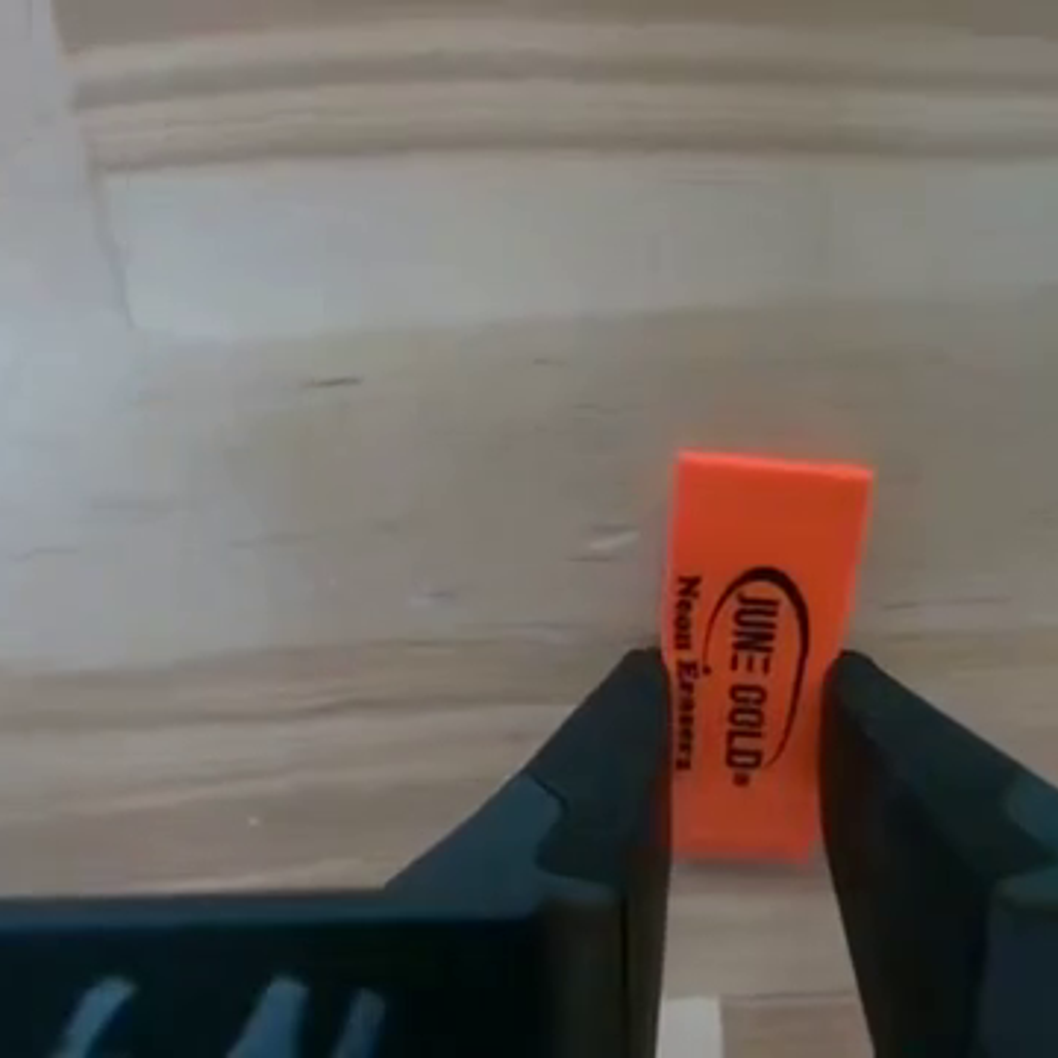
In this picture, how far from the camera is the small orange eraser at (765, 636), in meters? I'd say 0.099 m.
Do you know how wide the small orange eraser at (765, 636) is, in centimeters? Close to 1.7 cm.
